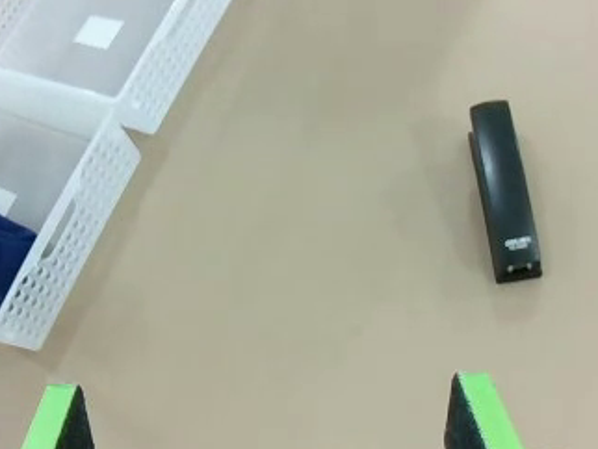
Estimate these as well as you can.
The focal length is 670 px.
Estimate, in the real 3D scene, the distance from the spot at (x=34, y=188) to the spot at (x=545, y=320). In cm, please. Leave out the unit.
Answer: 45.7
Say whether the spot at (x=34, y=188) is located less than 150 cm from the camera that shot this.
Answer: yes
Tell me how far into the scene the spot at (x=431, y=353) sits, measured from the camera. In cm, please. Leave out the unit.
Answer: 44.7
Distance from camera: which is greater, the spot at (x=246, y=151) or the spot at (x=459, y=321)?
Answer: spot at (x=246, y=151)
